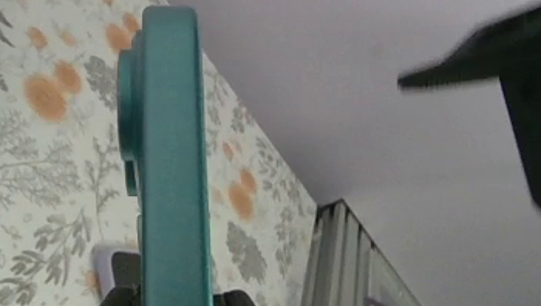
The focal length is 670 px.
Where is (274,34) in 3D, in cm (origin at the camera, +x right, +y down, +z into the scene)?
(0.3, -14.3, 80.7)

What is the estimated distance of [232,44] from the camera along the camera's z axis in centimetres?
81.7

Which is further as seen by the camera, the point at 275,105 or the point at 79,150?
the point at 275,105

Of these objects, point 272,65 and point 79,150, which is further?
point 272,65

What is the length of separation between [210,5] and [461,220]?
41.7 cm

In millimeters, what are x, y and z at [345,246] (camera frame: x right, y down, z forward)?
(86, 110, 845)

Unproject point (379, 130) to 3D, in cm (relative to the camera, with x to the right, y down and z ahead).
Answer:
(13.0, -2.9, 85.4)

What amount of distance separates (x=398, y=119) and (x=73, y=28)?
43.6cm

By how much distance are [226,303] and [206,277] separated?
0.01 m

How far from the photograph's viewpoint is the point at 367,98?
0.83 metres

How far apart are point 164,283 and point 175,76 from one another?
2.6 centimetres

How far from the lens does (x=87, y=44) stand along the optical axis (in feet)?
1.85

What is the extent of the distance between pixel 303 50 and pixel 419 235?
0.29 meters

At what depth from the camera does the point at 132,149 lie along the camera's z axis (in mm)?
94

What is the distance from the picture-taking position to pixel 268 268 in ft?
2.18

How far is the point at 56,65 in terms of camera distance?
0.51 m

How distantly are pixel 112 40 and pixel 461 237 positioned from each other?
538 millimetres

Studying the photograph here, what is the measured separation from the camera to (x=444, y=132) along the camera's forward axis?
84.5cm

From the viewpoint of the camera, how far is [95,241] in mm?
465

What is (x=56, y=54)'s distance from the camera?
51.7 cm
